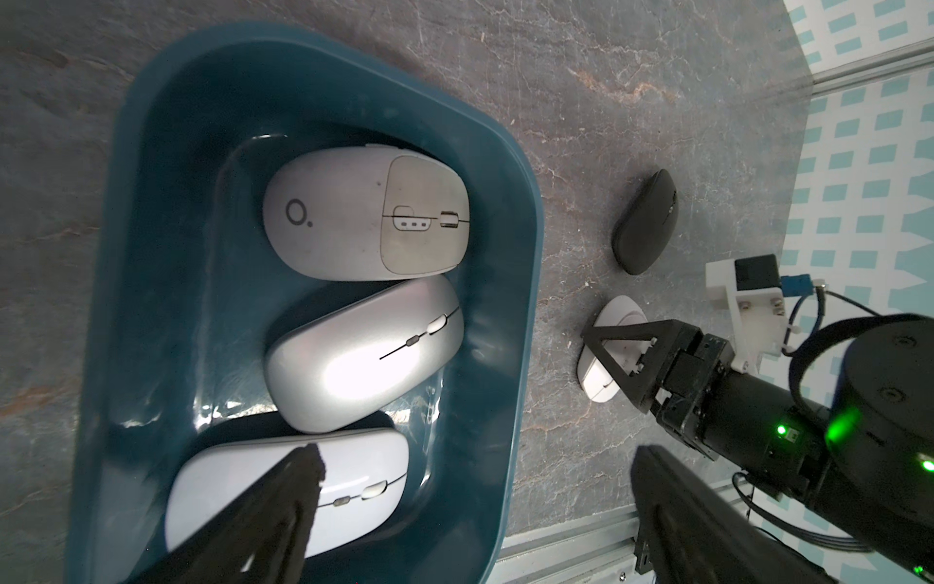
Input: After rotating the photo 90 degrees clockwise, is the black mouse seen at (643, 229) lower or higher than the silver mouse seen at (345, 363)? Format: JSON
Output: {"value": "lower"}
Input: With 12 o'clock as straight ahead, which is closer to the direction of the black mouse seen at (643, 229) for a viewer at the camera looking where it looks: 3 o'clock or 9 o'clock? Format: JSON
Output: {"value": "3 o'clock"}
Input: After a horizontal flip of this photo, the gripper would be on which side of the white mouse seen at (365, 209): right or left? Format: JSON
Output: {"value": "left"}
Input: Judging sizes from this photo as if everything were the same distance away, would you overestimate or underestimate the size of the black mouse seen at (643, 229) relative to the silver mouse seen at (345, 363)? Format: JSON
Output: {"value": "underestimate"}
Input: Suppose a depth sensor read the black mouse seen at (643, 229) as exactly as far away as the white mouse seen at (365, 209), and the reading for the white mouse seen at (365, 209) was accurate. Was the reading for the black mouse seen at (643, 229) too low or too high? Format: JSON
Output: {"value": "too low"}
